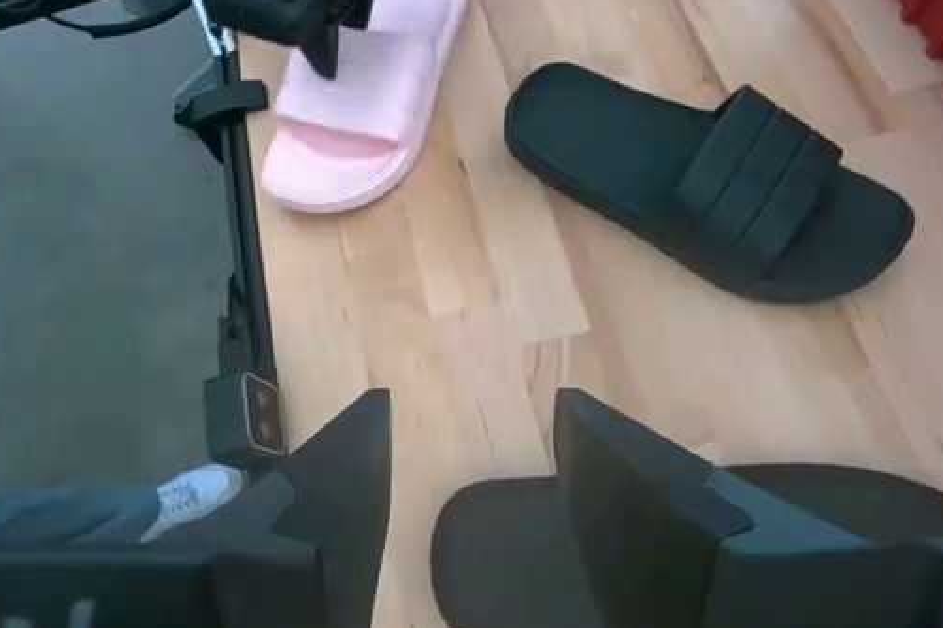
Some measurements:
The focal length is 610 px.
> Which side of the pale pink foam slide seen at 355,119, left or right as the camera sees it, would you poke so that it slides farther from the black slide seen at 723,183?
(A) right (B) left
(A) right
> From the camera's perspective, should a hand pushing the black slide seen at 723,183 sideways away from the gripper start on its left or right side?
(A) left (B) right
(A) left
